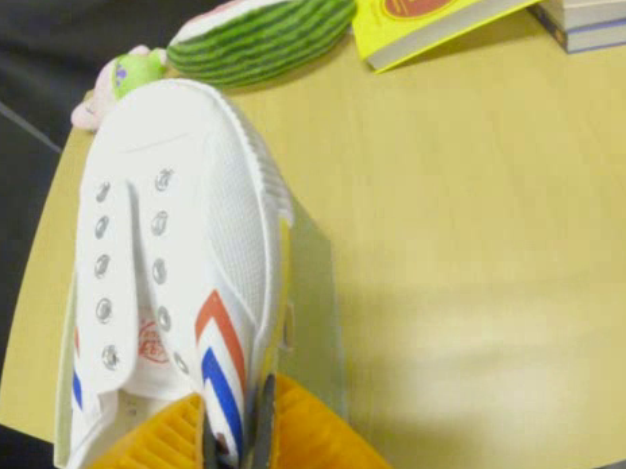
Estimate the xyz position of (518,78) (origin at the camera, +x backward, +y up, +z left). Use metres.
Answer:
(-0.476, 0.214, -0.263)

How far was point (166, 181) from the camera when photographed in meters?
0.148

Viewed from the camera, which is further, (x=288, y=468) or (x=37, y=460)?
(x=37, y=460)

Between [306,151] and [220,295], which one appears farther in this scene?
[306,151]

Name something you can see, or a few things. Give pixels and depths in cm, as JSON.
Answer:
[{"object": "wooden table", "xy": [547, 263], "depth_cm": 37.4}, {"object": "watermelon toy", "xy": [263, 28], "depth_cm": 52.0}]

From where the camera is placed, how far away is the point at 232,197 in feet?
0.462

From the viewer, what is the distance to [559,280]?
1.185 feet

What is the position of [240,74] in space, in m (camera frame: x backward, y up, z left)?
(-0.588, 0.262, 0.096)

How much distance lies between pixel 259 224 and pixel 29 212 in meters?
1.146

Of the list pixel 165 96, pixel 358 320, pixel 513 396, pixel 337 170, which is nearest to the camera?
pixel 165 96

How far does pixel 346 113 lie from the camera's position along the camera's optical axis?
1.845 feet

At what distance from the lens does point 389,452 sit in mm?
350

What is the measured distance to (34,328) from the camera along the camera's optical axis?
1.941 ft

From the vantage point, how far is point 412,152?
492mm

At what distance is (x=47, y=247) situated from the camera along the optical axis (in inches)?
26.68

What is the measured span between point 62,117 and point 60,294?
0.650 metres

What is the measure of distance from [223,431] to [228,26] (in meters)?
0.563

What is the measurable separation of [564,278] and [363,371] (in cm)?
21.3
